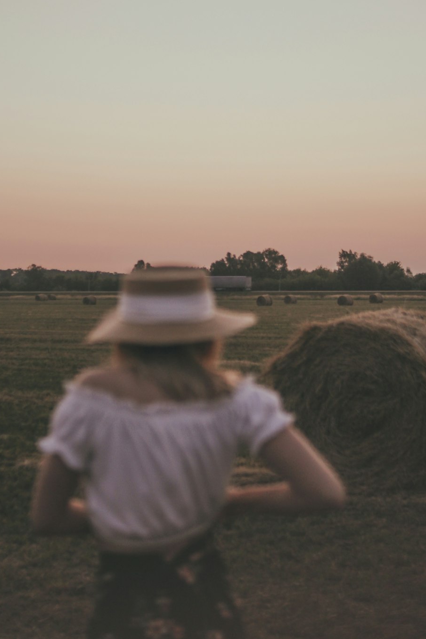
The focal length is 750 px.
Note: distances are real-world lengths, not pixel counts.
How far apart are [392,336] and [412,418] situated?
3.08 ft

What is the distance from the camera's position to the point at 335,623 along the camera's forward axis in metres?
4.32

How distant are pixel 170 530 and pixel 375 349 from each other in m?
6.71

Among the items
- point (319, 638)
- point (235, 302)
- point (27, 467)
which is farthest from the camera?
point (235, 302)

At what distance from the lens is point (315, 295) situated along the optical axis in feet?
252

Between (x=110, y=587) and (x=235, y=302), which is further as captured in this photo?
(x=235, y=302)

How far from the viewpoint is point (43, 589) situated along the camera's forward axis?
189 inches

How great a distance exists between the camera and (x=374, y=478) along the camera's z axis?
7.42m

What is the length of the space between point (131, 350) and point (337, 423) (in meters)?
6.81

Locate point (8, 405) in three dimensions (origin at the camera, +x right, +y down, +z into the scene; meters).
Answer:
(-3.04, 1.27, 11.15)

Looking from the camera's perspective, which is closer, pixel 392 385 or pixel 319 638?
pixel 319 638

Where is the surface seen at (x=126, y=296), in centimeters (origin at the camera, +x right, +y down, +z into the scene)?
(-21, -6, 183)

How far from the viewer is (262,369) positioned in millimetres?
9142

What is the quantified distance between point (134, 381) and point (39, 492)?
37cm

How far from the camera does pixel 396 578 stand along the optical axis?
4.93 metres

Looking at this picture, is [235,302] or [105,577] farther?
[235,302]

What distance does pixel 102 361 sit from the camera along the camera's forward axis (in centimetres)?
1598

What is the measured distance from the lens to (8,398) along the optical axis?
11701mm

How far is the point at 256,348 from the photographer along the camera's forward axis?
61.6 feet

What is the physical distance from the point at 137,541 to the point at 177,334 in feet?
1.69

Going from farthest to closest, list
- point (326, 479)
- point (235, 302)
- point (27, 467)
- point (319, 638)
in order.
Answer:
point (235, 302) → point (27, 467) → point (319, 638) → point (326, 479)

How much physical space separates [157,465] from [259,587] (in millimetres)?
3372

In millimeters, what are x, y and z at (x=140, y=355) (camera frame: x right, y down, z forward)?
(-173, 86, 1792)
